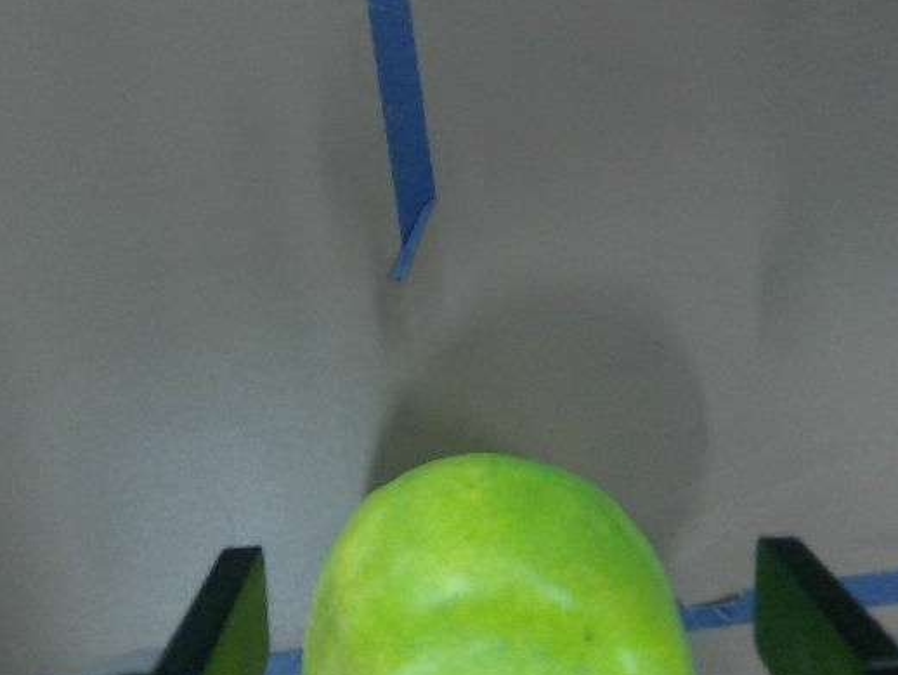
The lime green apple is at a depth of 6.3 inches.
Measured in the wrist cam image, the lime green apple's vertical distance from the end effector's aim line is 0.1 inches down.
